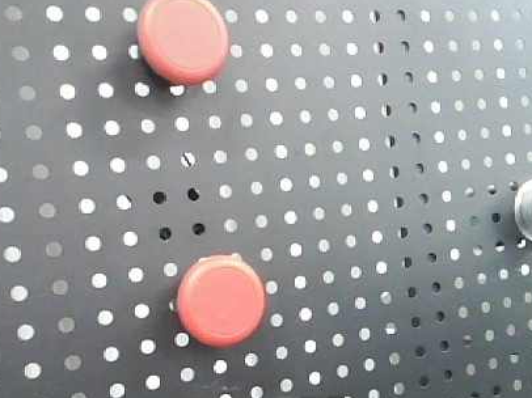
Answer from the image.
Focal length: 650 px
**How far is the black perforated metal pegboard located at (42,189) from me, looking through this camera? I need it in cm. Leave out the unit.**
26.4

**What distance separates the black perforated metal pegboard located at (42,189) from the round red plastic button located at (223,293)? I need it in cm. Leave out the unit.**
8.5

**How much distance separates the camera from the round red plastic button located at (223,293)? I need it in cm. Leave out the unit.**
27.4

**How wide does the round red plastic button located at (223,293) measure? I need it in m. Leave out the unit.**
0.037

